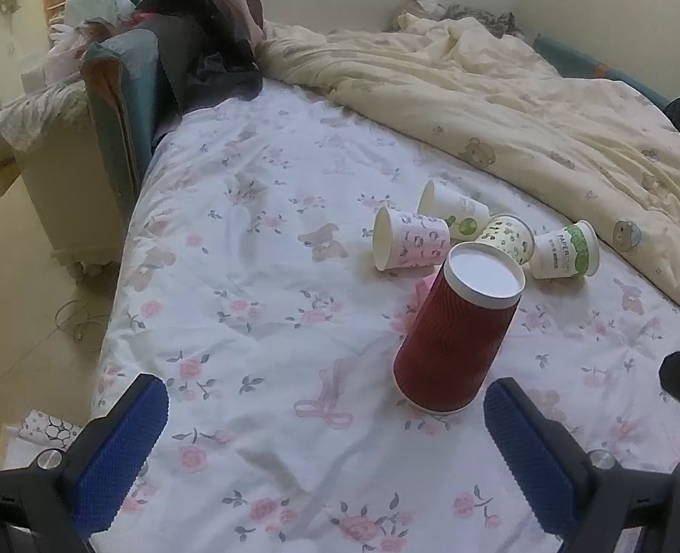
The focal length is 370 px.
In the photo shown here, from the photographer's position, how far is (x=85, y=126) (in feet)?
1.916

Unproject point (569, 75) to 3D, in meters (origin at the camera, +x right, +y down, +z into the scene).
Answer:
(0.887, -0.759, 1.081)

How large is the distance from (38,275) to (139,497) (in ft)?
3.772

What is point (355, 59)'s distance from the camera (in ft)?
2.571

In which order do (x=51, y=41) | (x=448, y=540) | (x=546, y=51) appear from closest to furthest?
(x=448, y=540) → (x=51, y=41) → (x=546, y=51)

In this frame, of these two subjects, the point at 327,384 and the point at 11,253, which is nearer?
the point at 327,384

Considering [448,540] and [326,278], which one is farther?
[326,278]

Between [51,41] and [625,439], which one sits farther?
[51,41]

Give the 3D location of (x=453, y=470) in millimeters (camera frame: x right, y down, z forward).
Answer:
(89, 151, 254)

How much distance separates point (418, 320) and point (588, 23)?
5.282ft

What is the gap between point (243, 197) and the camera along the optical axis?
0.484 metres

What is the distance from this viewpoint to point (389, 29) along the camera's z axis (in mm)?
1408

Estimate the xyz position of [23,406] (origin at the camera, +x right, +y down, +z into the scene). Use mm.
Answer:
(-786, 330, 641)

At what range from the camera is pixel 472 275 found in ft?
0.784

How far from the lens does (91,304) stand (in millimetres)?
891

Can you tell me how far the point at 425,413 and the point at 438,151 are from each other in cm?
50.7

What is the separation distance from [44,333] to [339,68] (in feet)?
3.436

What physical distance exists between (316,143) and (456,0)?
141.8 cm

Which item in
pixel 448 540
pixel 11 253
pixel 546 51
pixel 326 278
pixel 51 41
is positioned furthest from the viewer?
pixel 546 51

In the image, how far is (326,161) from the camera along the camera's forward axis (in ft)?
1.895

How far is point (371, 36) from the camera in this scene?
1.179 m

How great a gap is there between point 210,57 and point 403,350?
105.5cm

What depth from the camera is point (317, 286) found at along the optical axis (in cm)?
38.8
